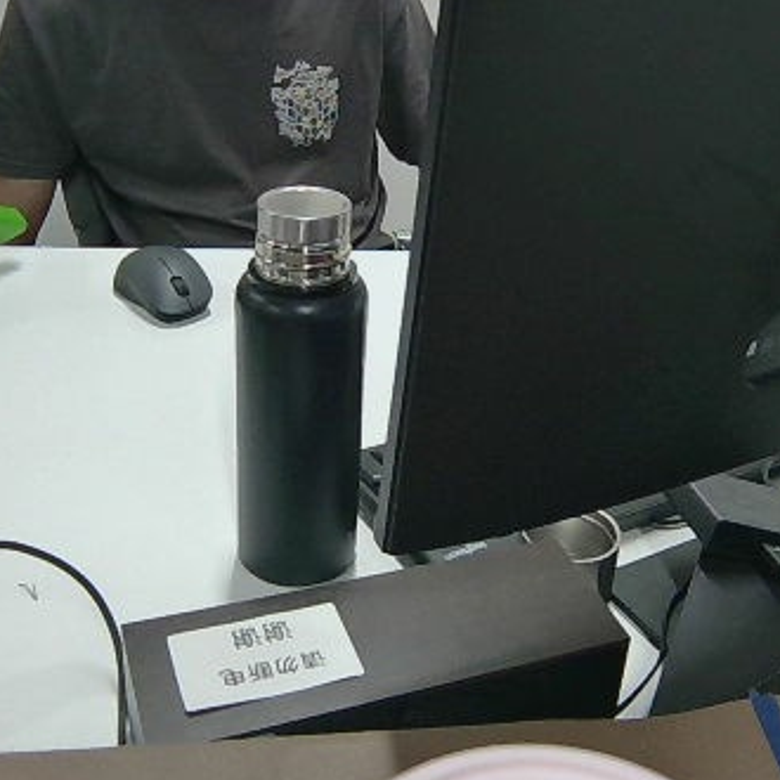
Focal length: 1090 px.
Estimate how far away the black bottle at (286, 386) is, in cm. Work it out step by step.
True size ≈ 6.6 cm
Opposite edges: (237, 386), (360, 386)
Size in the image = 360 - 237 = 123 px
Depth = focal length · true size / size in the image = 1090 · 6.6 / 123 = 58.5 cm
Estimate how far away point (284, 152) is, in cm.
127.7
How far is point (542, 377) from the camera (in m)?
0.440
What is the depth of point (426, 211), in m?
0.376
